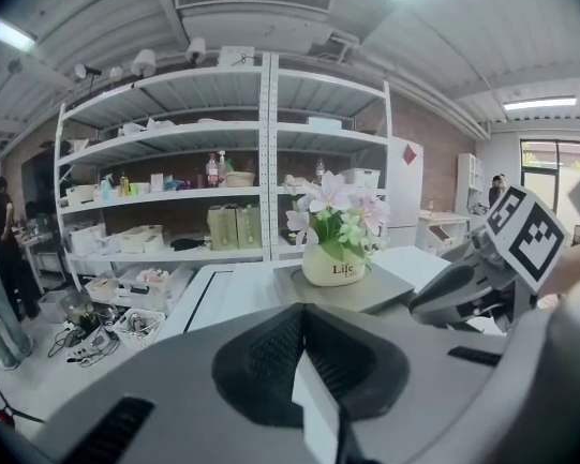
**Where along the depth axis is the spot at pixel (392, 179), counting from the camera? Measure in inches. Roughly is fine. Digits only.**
50

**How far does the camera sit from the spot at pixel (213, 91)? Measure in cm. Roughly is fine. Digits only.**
101

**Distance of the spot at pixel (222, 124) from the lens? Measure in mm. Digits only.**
860

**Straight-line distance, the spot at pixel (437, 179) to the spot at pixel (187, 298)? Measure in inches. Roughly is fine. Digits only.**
139

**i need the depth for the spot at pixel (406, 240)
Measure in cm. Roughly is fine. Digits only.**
147

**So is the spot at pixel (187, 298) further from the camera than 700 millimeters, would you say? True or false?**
false

